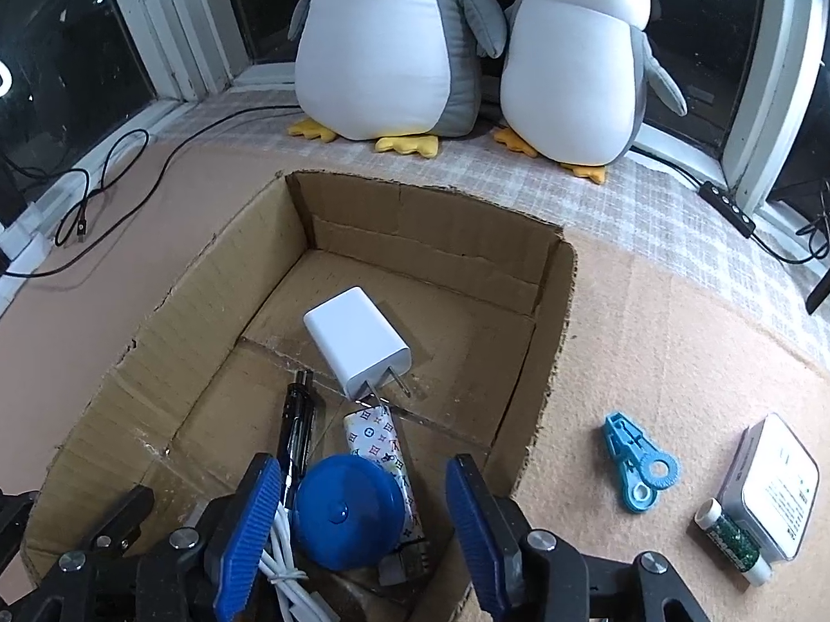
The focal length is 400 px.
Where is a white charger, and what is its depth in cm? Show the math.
Pixel: (358, 342)
Edge pixels: (334, 297), (383, 383)
Size in pixels = √((383 − 334)² + (383 − 297)²) = 99 px
Actual size ≈ 5.0 cm
Distance from the camera = focal length × actual size / size in pixels = 400 × 5.0 / 99 = 20.2 cm
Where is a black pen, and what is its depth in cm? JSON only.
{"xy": [299, 422], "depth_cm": 18.7}
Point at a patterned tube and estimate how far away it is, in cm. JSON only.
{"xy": [376, 439], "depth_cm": 17.8}
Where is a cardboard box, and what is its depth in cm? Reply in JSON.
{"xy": [431, 204], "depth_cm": 19.0}
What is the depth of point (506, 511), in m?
0.088
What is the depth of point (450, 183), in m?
0.285
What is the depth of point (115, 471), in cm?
17.3
